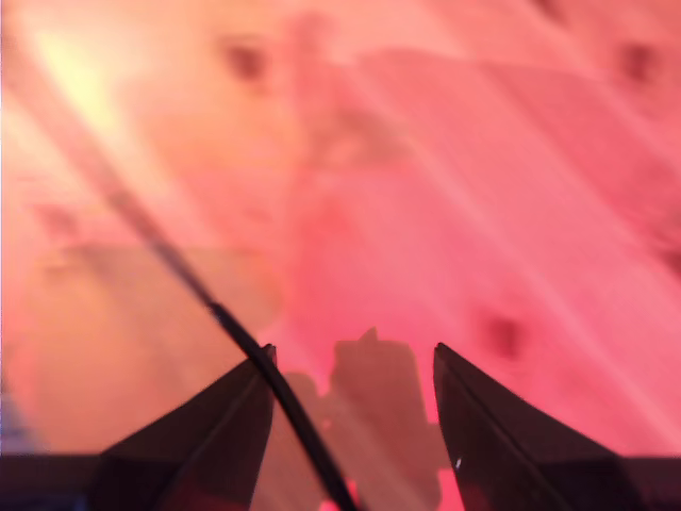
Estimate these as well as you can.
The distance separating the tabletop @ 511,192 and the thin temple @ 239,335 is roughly 0.128 m.
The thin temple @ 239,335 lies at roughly 0.178 m from the camera.
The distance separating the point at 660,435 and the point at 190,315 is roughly 0.187 m.
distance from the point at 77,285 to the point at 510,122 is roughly 0.189 m
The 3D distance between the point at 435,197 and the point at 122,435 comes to 0.147 m.
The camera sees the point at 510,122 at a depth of 0.217 m.
